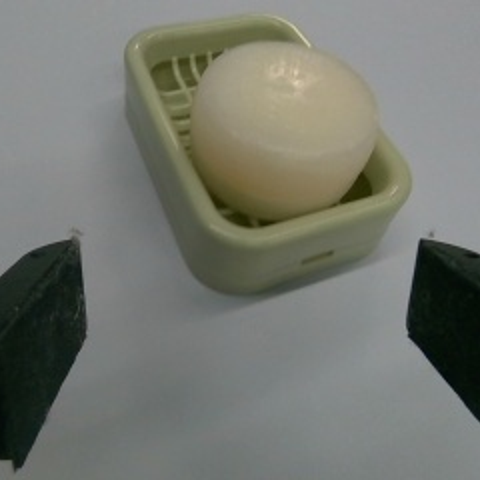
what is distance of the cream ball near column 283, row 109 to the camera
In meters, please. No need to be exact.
0.14 meters
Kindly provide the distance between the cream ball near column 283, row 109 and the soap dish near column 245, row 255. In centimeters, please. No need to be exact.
5 centimeters
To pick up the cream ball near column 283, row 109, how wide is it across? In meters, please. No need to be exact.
0.06 meters
